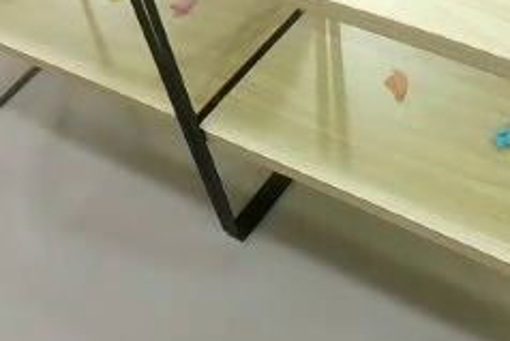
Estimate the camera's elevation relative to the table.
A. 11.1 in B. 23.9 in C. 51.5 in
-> B
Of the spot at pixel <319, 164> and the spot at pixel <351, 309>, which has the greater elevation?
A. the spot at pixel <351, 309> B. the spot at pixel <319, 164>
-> B
